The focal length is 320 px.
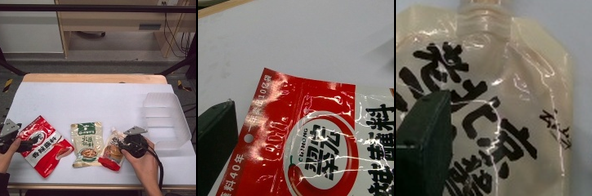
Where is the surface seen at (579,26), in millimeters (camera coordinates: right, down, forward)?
(38, -32, 140)

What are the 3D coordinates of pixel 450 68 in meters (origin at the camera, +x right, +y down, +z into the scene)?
(-0.017, -0.011, 0.122)

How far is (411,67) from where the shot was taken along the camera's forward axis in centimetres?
12.1

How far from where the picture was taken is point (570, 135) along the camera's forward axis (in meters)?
0.12

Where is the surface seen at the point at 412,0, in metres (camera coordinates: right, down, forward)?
(-0.036, -0.044, 0.141)

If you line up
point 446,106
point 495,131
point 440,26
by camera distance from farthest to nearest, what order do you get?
1. point 440,26
2. point 495,131
3. point 446,106

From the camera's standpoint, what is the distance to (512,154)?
0.368 feet

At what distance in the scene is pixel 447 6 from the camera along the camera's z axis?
0.14 meters

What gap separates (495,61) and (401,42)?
0.04 m

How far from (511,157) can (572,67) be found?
1.86 inches

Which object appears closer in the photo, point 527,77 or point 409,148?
point 409,148

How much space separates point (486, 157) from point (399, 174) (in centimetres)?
4.5

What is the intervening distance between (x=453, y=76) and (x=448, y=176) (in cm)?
3.9

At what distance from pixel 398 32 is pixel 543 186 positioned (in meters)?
0.09

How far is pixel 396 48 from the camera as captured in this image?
12.7cm

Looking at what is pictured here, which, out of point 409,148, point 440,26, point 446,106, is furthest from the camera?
point 440,26

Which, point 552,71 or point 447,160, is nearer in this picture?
point 447,160

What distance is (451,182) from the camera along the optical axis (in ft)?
0.34

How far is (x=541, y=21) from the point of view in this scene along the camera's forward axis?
140mm

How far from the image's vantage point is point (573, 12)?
14.3 centimetres

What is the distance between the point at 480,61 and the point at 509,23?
2.4 cm

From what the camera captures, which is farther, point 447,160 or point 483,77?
point 483,77

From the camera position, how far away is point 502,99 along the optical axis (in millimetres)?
120
